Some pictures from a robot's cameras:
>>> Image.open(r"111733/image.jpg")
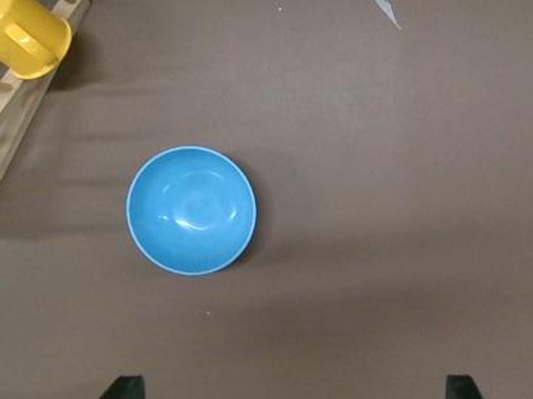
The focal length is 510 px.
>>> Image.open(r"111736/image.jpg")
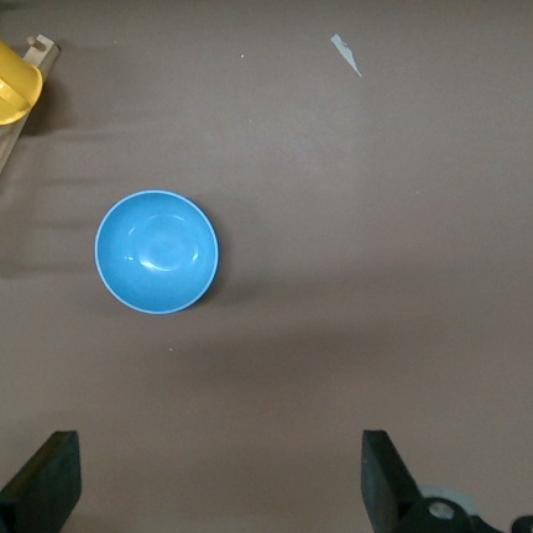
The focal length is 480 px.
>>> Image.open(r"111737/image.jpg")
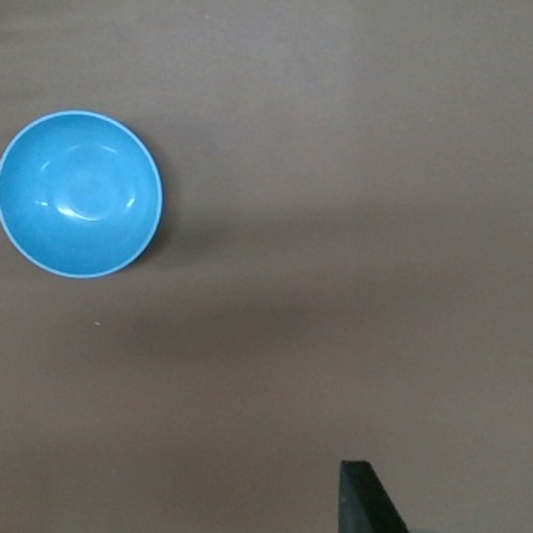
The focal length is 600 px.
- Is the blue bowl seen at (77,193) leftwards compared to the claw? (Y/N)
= Y.
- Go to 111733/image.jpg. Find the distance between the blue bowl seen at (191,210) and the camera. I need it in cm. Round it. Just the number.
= 56
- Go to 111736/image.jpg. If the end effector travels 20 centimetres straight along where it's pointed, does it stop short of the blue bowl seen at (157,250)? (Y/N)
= Y.
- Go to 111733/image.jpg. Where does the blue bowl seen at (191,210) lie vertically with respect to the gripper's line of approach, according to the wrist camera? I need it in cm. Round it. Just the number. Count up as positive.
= 1
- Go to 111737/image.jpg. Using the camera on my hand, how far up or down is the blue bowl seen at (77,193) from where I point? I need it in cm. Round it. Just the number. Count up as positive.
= 8
